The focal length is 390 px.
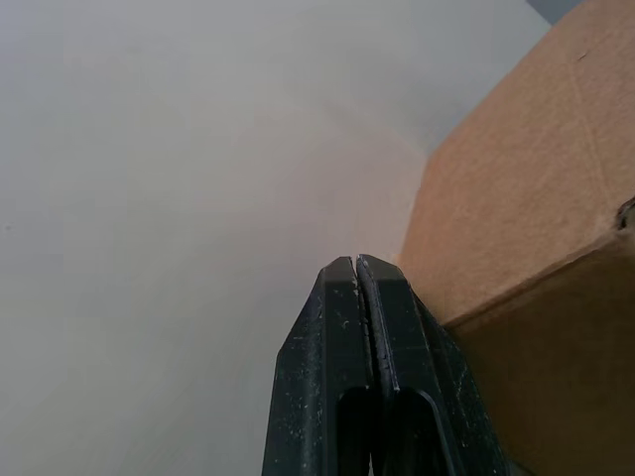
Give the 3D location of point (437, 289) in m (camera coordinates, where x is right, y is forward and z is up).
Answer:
(0.026, 0.086, -0.012)

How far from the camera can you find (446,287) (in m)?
0.083

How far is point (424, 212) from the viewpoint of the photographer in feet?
0.417

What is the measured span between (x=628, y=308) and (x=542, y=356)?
1.8 centimetres

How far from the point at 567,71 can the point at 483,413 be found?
0.089m

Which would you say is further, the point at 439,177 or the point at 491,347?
the point at 439,177

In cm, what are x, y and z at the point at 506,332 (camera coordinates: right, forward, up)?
(3.5, 7.2, -1.8)

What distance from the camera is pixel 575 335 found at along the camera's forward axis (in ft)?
0.217

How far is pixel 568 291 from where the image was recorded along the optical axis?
0.063 meters

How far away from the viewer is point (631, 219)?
0.054 meters

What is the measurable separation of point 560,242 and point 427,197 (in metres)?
0.071

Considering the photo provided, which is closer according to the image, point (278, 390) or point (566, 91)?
point (278, 390)

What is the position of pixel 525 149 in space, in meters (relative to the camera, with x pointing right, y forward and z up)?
(0.051, 0.095, 0.022)

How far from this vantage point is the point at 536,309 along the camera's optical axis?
0.222 feet

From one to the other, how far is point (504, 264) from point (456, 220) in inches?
1.09

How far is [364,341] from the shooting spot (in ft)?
0.218

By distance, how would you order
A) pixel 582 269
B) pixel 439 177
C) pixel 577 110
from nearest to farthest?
pixel 582 269 → pixel 577 110 → pixel 439 177

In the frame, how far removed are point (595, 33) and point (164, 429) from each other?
13.6 centimetres

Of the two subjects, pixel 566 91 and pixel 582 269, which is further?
pixel 566 91

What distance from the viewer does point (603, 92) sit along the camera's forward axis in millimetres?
81

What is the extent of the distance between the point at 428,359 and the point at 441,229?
1.89 inches

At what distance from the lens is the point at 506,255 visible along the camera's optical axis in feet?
0.246

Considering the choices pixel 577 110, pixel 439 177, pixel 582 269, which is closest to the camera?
pixel 582 269
